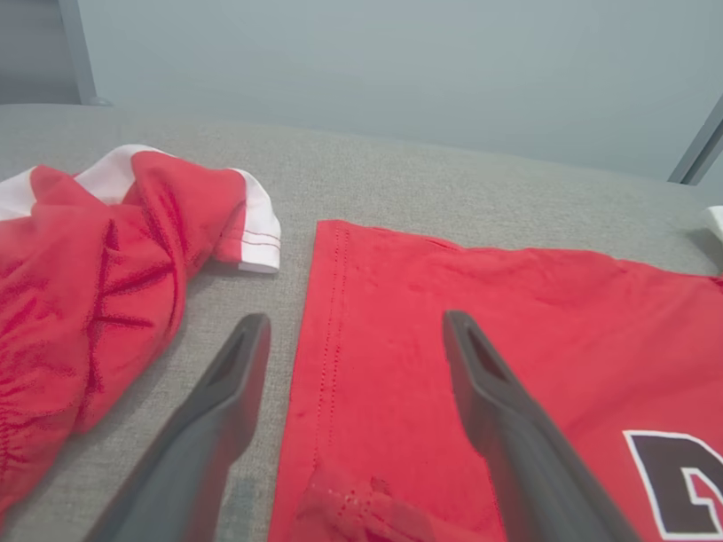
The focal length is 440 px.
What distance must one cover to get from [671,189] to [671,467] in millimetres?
323

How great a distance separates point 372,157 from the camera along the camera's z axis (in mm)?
356

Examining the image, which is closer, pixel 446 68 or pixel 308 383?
pixel 308 383

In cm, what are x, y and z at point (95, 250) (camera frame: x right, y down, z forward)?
(-9.4, -0.7, 15.3)

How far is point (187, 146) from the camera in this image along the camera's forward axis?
1.083 ft

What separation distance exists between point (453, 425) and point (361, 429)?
0.124ft

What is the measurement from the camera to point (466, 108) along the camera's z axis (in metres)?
0.666

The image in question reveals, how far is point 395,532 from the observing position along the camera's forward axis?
0.460ft

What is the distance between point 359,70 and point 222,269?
1.624 feet

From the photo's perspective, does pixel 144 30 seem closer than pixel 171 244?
No

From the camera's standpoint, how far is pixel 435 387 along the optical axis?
0.616ft

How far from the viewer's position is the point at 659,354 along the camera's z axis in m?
0.218

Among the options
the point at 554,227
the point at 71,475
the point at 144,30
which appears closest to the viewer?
the point at 71,475

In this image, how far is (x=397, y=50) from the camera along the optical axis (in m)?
0.605

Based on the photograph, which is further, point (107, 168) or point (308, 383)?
point (107, 168)

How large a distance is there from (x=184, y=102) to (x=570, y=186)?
1.797 ft

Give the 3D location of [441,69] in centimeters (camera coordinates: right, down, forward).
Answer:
(11.4, -28.9, 62.5)

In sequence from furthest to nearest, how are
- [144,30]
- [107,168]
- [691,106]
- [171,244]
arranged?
1. [691,106]
2. [144,30]
3. [107,168]
4. [171,244]

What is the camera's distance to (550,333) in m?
0.220

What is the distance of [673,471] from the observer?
17.6cm

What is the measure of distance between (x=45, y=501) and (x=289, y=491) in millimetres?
79

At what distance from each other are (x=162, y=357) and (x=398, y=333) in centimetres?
10.3

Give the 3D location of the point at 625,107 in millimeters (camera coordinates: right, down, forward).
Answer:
(412, -255, 673)
